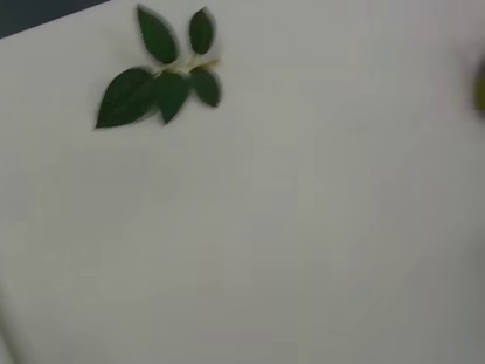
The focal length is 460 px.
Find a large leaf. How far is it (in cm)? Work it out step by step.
Position in the image: (131, 96)
Edges: (124, 71), (124, 124)
Span in the image = 124 - 71 = 53 px
Physical span ≈ 5.2 cm
Depth = focal length × physical span / span in the image = 460 × 5.2 / 53 = 45.1 cm
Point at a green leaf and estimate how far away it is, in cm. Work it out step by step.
Position in the image: (158, 39)
Edges: (147, 8), (168, 63)
Span in the image = √((168 - 147)² + (63 - 8)²) = 59 px
Physical span ≈ 6.0 cm
Depth = focal length × physical span / span in the image = 460 × 6.0 / 59 = 46.8 cm
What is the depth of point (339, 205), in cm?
43.1
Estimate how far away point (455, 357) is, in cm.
39.6
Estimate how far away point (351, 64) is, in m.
0.486
